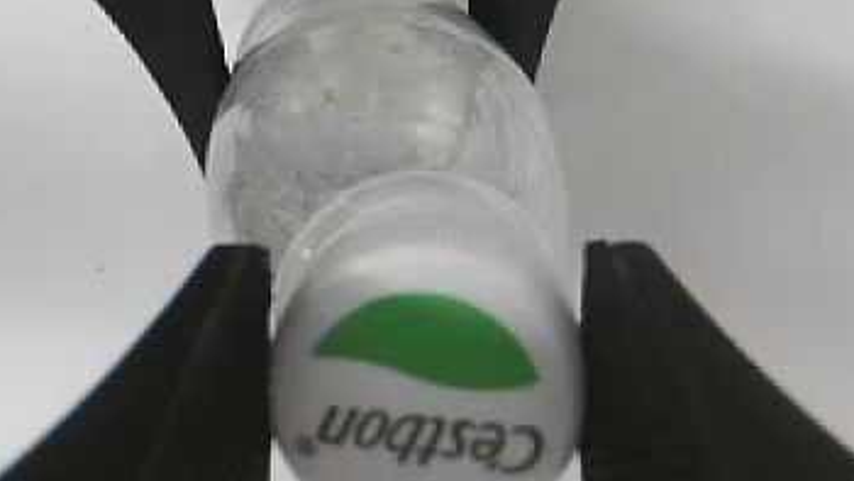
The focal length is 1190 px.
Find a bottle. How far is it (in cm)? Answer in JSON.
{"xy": [391, 118], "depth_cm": 15.9}
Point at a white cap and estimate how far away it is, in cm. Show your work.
Pixel: (428, 382)
Edges: (274, 357), (579, 357)
Span in pixels = 579 − 274 = 305 px
Actual span ≈ 2.8 cm
Distance from the camera = focal length × actual span ÷ span in pixels = 1190 × 2.8 ÷ 305 = 10.9 cm
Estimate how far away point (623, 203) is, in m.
0.298
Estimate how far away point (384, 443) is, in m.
0.107
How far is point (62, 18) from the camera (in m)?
0.279
